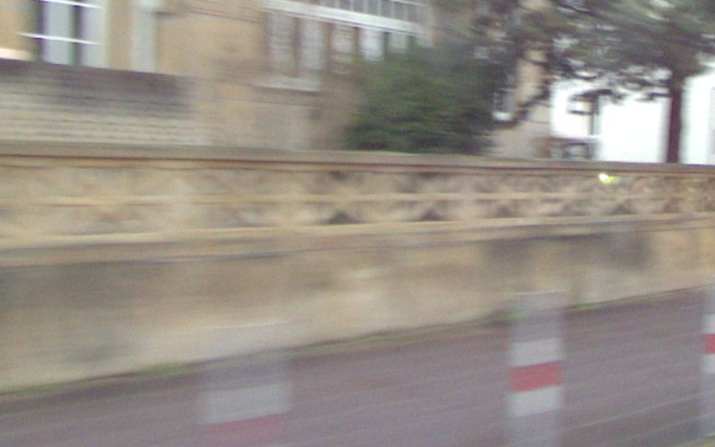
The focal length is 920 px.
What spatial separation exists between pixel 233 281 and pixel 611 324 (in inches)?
136

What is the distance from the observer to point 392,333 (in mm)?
7115

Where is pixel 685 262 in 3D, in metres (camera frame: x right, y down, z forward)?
(3.68, 0.42, 10.09)

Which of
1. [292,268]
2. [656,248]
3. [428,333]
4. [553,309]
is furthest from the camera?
[656,248]

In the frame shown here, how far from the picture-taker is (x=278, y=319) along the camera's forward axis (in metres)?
6.53

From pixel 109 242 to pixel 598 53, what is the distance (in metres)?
5.80

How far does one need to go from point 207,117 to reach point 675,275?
5270 mm

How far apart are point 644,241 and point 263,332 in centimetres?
482

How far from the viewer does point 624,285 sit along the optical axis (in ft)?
30.6

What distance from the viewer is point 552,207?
851 cm

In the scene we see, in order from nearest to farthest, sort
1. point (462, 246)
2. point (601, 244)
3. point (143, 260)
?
point (143, 260), point (462, 246), point (601, 244)

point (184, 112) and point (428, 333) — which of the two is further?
point (184, 112)

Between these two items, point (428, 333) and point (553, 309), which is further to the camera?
point (553, 309)

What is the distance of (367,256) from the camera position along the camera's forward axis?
7020mm

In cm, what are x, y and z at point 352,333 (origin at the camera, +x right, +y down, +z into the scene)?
(-3, 79, 696)

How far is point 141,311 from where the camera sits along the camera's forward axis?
590cm

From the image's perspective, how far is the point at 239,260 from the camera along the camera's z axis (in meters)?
6.26

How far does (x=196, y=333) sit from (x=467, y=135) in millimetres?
7004

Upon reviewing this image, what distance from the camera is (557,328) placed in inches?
295

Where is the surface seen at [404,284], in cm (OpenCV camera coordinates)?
(38, 47, 731)

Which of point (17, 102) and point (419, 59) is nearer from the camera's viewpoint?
point (17, 102)

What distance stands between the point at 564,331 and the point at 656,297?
2.38 m

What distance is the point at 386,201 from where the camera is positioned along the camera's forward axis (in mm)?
7151
